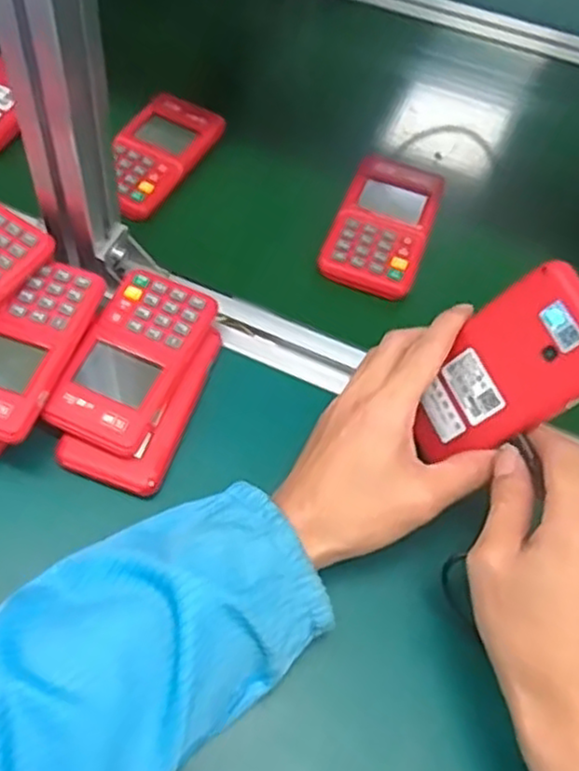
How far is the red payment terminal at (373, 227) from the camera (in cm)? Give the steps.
Endpoints: (401, 163), (359, 290)
Real size ≈ 10.4 cm
Apparent size = √((401 − 359)² + (290 − 163)²) = 134 px
Focal length ≈ 710 px
Depth = focal length × real size / apparent size = 710 × 10.4 / 134 = 55.1 cm
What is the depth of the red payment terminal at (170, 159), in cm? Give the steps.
Endpoints: (214, 112), (122, 216)
Real size ≈ 11.6 cm
Apparent size = √((214 − 122)² + (216 − 112)²) = 139 px
Depth = focal length × real size / apparent size = 710 × 11.6 / 139 = 59.3 cm
